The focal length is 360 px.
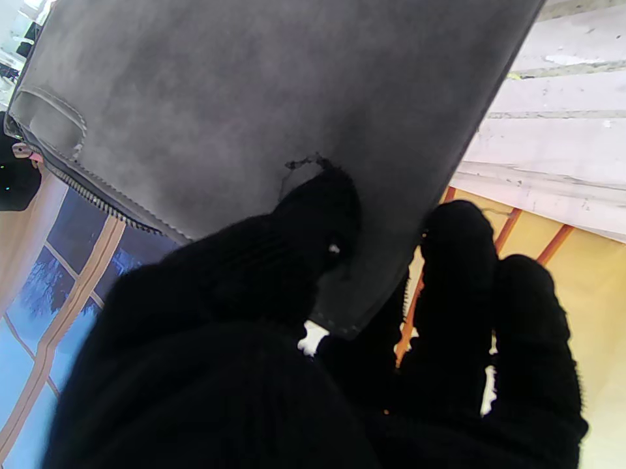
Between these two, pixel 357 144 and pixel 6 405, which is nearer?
pixel 357 144

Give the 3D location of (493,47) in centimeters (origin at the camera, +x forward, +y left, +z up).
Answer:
(11.2, -5.8, 6.0)

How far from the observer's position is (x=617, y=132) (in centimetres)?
23.7

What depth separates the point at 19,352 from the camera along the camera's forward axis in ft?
2.984

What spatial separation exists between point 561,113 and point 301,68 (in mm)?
210

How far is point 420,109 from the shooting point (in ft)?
0.396

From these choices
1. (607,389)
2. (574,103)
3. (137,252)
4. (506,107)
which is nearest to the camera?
(574,103)

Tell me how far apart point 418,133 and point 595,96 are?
6.90 inches

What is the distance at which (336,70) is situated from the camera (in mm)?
132

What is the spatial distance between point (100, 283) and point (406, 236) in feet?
2.830

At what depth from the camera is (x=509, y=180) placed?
41.2 centimetres

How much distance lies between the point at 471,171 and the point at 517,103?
0.188 metres

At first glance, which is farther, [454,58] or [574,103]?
[574,103]

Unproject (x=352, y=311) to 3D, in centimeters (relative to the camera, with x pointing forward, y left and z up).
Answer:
(12.8, -1.4, -2.8)

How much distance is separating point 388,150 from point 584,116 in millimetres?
202

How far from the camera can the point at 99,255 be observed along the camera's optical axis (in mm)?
844

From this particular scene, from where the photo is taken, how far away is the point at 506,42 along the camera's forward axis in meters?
0.111

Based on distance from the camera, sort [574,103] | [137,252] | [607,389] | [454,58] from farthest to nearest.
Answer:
[137,252] > [607,389] > [574,103] > [454,58]

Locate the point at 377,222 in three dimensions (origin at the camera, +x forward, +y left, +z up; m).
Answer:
(0.126, -0.023, 0.004)

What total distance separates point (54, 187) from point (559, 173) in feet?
4.006

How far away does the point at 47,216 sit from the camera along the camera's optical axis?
40.20 inches

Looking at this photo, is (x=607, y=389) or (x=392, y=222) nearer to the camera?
(x=392, y=222)

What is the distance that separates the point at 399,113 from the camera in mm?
123
